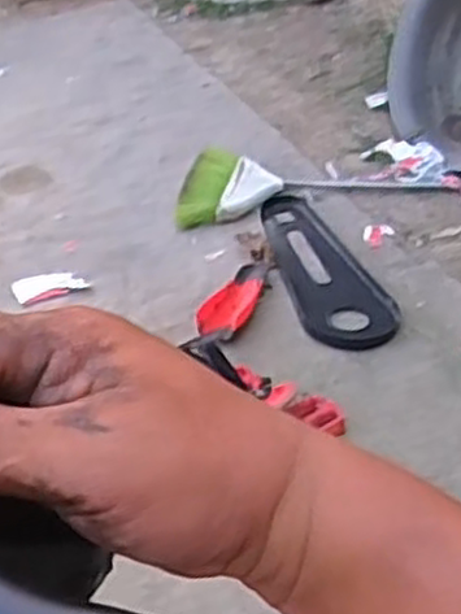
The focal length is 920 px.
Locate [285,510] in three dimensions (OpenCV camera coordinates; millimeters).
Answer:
(15, 57, 254)

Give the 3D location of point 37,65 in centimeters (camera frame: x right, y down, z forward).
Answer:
(-54.1, -66.8, 266.2)

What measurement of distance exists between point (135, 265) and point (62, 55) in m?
1.136

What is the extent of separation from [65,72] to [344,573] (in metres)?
2.533

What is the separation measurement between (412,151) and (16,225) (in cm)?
88.1

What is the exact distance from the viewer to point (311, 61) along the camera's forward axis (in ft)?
8.537

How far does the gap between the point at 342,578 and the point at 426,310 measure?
1.386m

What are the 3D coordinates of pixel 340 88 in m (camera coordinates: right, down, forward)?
(0.282, -0.553, 2.450)

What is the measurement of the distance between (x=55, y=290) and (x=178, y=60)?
1.154 meters

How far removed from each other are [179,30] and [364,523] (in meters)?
2.722

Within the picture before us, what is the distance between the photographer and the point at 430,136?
2.217 metres

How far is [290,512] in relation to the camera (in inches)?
10.01

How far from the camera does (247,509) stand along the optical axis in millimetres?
250

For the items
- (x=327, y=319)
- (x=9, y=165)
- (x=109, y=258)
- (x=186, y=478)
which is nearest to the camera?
(x=186, y=478)

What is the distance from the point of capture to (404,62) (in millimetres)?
2304

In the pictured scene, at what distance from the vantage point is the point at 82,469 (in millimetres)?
233

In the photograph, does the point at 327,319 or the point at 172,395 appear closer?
the point at 172,395

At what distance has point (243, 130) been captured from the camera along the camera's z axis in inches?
86.75

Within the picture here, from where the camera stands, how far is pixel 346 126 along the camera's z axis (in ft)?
7.513

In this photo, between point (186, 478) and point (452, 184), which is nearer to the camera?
point (186, 478)

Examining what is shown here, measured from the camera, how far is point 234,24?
283.3 cm

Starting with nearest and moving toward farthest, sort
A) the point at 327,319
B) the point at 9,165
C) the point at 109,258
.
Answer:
the point at 327,319
the point at 109,258
the point at 9,165

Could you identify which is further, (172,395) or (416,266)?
(416,266)
